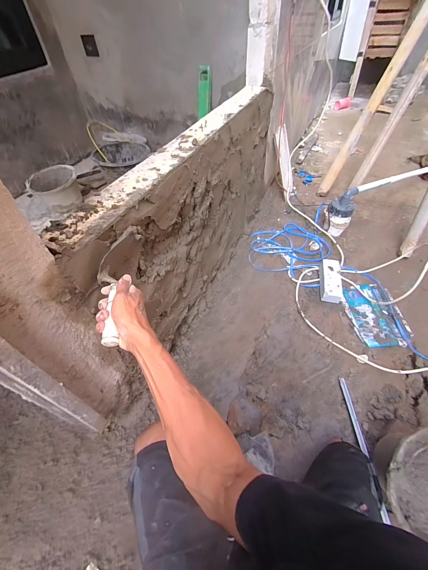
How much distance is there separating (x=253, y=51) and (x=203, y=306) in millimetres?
1052

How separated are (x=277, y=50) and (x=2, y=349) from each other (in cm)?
145.0

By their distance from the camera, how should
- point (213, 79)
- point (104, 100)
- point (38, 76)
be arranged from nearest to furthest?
point (213, 79), point (38, 76), point (104, 100)

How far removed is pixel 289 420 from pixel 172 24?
1.744m

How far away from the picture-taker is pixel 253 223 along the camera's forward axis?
151.6cm

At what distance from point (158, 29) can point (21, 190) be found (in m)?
1.147

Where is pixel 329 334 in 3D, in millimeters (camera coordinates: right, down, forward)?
(470, 202, 1068)

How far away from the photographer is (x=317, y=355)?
1.006 m

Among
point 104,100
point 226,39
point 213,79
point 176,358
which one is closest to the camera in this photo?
point 176,358

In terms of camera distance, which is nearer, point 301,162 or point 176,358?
point 176,358

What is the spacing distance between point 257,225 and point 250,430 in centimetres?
106.0

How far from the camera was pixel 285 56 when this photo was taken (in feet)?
3.898

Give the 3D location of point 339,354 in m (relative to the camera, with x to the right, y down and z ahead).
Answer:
(0.477, 0.266, 0.999)

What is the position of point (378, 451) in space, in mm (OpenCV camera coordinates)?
(451, 458, 720)

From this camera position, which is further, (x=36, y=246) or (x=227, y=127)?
(x=227, y=127)

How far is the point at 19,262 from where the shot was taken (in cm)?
36.4

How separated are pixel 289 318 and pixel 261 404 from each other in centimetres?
38.0

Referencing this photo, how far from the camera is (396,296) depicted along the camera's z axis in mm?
1175

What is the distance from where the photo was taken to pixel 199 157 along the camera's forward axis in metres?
0.741

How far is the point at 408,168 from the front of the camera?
2.098 meters

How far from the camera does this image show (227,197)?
107.1cm

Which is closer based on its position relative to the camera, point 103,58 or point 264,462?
point 264,462

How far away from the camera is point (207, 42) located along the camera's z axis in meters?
1.208
